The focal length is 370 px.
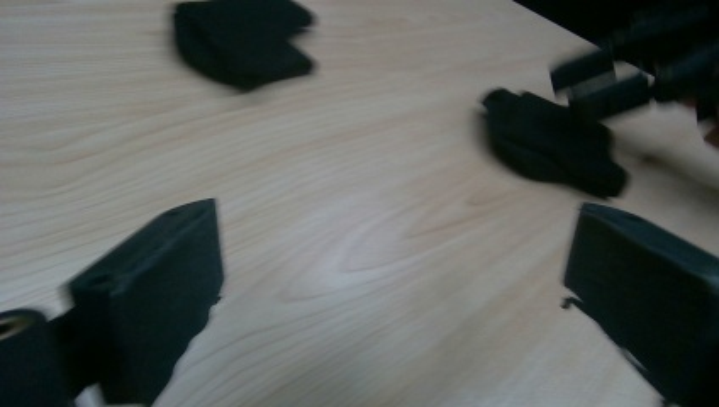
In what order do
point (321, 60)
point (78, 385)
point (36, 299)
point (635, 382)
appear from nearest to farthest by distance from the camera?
point (78, 385), point (36, 299), point (635, 382), point (321, 60)

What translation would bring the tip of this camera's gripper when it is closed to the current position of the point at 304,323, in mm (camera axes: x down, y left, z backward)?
(38, 31, -26)

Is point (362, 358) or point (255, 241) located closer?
point (362, 358)

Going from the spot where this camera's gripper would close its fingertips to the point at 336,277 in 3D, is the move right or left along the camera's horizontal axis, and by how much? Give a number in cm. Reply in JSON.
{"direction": "left", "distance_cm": 1.9}

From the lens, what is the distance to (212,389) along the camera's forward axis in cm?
11.7

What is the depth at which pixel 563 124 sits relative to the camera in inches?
9.89

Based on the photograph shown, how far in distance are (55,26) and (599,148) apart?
36.7 cm

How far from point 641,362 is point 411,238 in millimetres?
115

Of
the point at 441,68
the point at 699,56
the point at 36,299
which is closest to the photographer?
the point at 36,299

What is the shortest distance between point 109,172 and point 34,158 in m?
0.031

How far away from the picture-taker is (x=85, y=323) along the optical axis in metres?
0.056

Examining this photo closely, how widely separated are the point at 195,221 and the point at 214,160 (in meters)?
0.117

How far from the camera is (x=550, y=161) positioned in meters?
0.235

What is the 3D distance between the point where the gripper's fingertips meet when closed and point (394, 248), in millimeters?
62

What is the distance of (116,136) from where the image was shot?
0.182 meters

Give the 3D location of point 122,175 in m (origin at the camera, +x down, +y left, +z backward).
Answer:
(-0.013, 0.108, -0.167)

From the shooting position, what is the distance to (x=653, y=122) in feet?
1.184

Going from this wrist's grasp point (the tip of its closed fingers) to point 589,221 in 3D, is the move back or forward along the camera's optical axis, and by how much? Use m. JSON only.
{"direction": "back", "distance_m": 0.031}

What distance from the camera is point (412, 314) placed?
152 mm

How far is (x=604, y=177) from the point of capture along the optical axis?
231mm

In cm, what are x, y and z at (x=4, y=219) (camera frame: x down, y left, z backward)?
(0.6, 13.6, -14.0)

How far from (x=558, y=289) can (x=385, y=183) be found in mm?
102

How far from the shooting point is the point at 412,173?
0.710ft

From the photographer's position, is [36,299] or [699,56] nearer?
[36,299]

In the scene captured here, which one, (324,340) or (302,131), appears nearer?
(324,340)

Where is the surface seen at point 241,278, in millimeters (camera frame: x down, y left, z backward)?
(30, 47, -146)

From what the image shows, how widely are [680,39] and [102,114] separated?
34.5 centimetres
